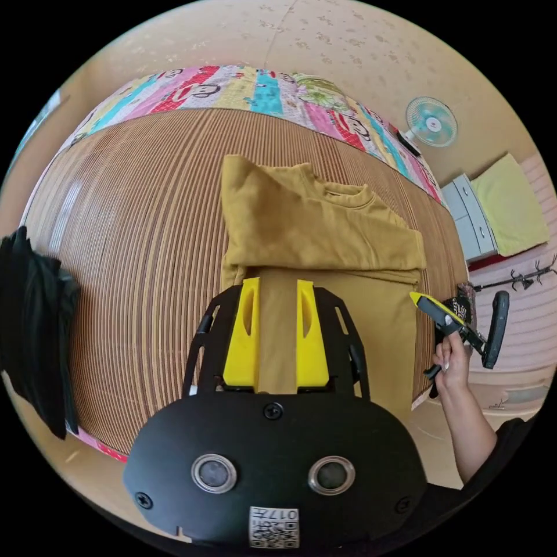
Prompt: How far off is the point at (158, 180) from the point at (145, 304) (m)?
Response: around 0.203 m

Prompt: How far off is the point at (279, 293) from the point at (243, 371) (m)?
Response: around 0.156 m

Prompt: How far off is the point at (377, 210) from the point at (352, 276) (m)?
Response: around 0.199 m

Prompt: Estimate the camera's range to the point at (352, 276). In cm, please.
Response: around 26.1 cm

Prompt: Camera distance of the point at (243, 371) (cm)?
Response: around 6.3 cm

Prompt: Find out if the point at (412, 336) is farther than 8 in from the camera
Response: yes

